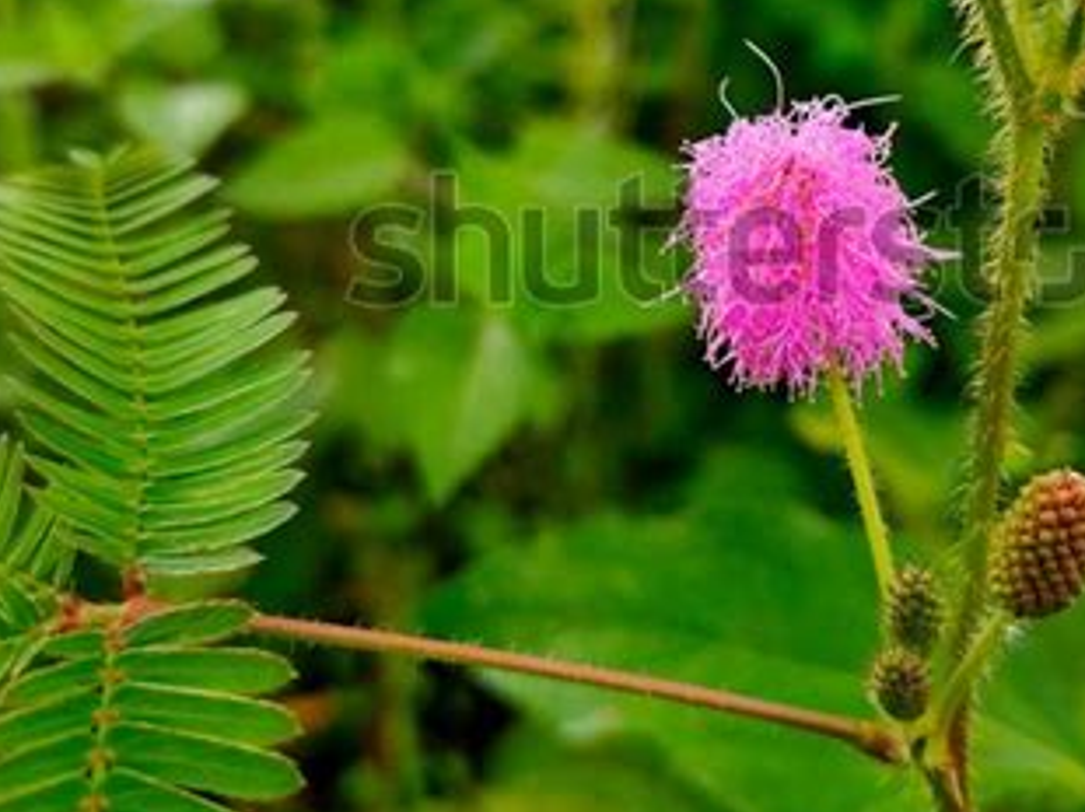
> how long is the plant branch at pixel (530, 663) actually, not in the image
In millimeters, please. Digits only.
61
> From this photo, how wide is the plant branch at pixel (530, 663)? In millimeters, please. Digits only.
1
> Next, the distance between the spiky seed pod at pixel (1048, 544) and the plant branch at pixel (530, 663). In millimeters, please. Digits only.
37
